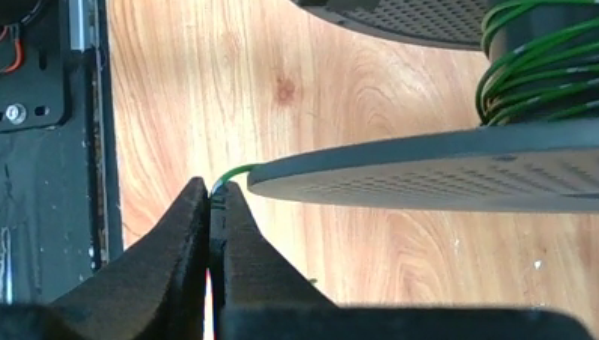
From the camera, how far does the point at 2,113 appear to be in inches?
16.72

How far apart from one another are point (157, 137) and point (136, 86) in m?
0.037

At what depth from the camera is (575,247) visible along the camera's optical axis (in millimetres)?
340

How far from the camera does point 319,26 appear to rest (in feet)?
1.232

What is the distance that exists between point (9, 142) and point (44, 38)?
0.246 feet

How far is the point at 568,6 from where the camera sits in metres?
0.137

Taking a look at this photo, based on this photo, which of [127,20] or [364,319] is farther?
[127,20]

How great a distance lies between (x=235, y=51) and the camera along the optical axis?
1.275ft

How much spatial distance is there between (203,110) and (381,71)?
0.360 ft

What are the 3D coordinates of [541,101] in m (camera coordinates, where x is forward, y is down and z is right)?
(0.143, -0.015, 0.051)

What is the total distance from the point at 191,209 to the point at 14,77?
35.1cm

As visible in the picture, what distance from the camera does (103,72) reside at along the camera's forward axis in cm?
41.7

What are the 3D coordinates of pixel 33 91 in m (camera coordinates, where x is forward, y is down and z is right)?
(0.416, -0.053, -0.178)

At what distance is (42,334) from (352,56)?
346 millimetres

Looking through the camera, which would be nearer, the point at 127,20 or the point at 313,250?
the point at 313,250

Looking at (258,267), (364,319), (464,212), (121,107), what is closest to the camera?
(364,319)

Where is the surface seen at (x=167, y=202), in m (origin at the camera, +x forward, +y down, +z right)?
(0.399, 0.020, -0.082)

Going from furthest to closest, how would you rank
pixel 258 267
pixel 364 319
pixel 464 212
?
pixel 464 212 > pixel 258 267 > pixel 364 319

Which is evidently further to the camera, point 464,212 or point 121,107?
point 121,107

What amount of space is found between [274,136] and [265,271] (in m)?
0.290

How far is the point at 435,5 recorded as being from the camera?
0.668ft

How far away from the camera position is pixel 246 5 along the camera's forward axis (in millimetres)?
387

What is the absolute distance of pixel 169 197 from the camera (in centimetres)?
39.8
